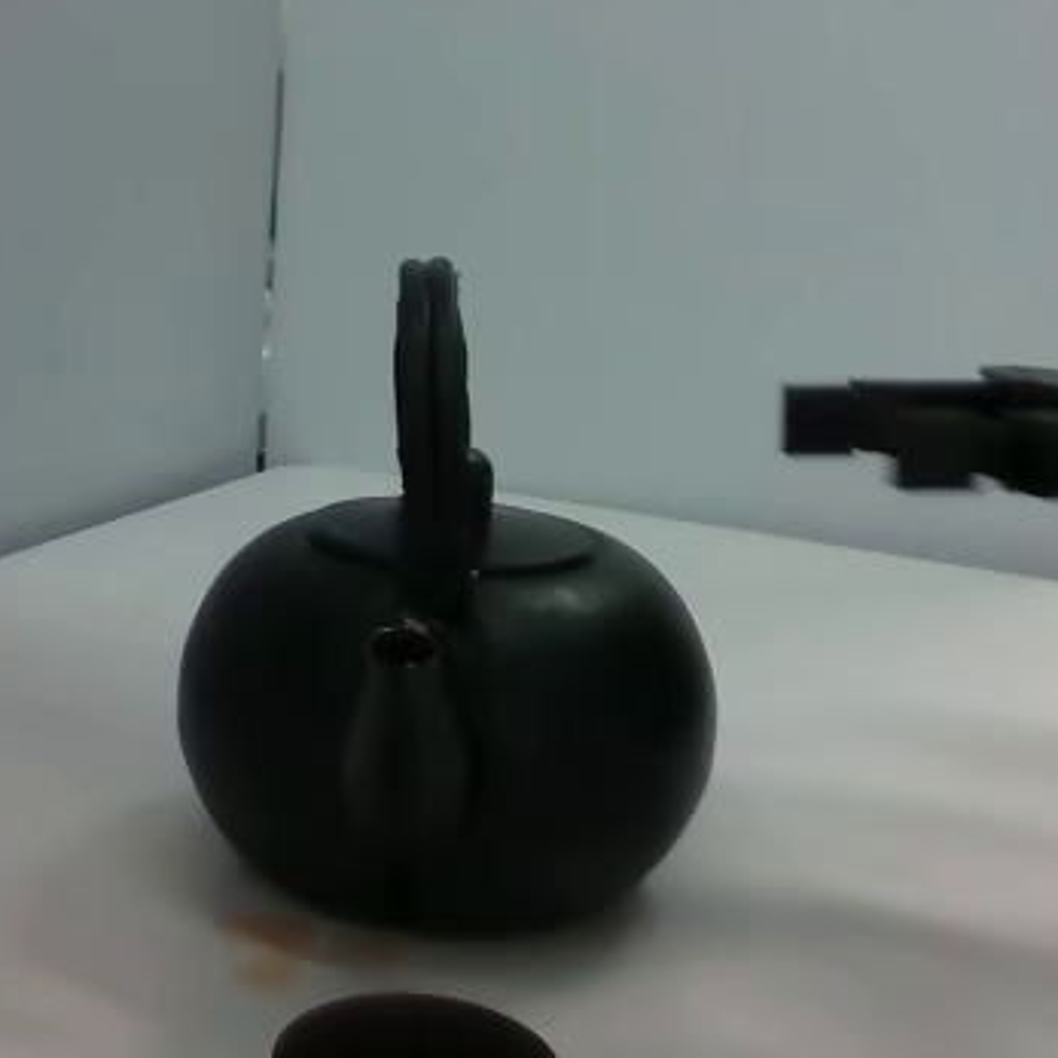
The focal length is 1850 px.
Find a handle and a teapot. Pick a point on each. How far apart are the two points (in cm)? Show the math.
Handle: pixel (431, 373), depth: about 43.2 cm
Teapot: pixel (449, 727), depth: about 40.9 cm
Gap in the image plane: about 7.7 cm
Depth gap = 43.2 - 40.9 = 2.3 cm
Distance = sqrt(gap in the image plane^2 + depth gap^2) = sqrt(7.7^2 + 2.3^2) = 8.0 cm
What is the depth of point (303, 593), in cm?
43.9
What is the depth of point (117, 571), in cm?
74.0
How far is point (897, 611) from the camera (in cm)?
73.3
